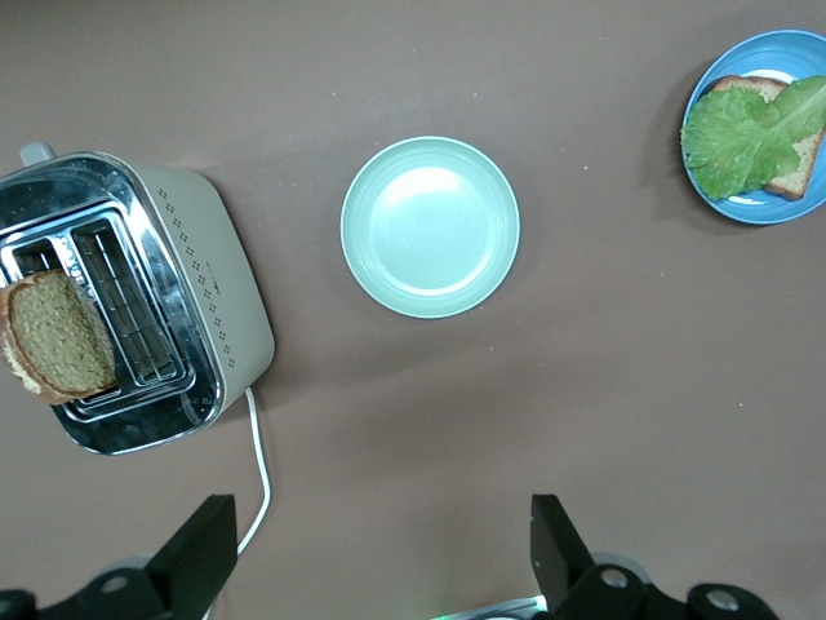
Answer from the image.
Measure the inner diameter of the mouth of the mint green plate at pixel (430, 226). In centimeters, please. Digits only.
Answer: 18.5
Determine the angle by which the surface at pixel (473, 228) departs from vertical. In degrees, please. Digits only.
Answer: 87
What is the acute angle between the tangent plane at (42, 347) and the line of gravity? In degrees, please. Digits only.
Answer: 9
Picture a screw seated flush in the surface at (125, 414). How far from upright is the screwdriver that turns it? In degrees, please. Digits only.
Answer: 5
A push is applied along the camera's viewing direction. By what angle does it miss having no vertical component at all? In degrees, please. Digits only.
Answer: 80
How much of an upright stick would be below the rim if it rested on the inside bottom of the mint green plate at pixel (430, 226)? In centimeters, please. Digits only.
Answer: 1.5
